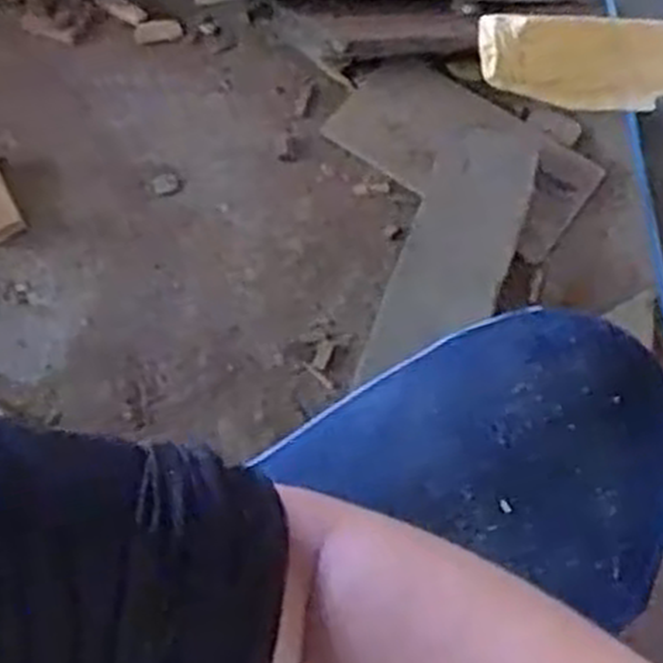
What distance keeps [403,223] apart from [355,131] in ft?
0.54

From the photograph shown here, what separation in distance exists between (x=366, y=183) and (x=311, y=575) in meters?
1.08

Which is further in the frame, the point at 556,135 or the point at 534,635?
the point at 556,135

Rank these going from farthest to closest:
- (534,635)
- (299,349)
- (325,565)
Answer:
(299,349) → (325,565) → (534,635)

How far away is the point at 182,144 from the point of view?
1425 mm

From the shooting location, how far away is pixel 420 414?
556 millimetres

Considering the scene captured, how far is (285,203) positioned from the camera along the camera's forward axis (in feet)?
4.54

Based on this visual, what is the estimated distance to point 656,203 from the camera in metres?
0.48

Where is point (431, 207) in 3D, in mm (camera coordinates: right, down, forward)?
(131, -162, 1344)

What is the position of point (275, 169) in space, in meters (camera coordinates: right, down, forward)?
(-0.076, -0.220, 1.412)

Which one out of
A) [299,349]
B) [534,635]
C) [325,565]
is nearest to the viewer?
[534,635]

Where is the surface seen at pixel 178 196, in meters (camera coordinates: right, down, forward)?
(-0.205, -0.181, 1.395)

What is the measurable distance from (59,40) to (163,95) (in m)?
0.19

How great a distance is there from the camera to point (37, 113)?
1456 millimetres

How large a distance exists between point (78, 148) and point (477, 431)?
1.03 meters

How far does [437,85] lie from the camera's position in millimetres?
1419

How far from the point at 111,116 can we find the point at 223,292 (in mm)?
320

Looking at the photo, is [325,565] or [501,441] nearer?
[325,565]

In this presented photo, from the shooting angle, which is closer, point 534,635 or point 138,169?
point 534,635

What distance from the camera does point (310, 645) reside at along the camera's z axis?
34.0cm

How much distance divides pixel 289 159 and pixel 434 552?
112.4 cm

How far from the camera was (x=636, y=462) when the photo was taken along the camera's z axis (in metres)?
0.53

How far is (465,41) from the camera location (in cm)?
138.7
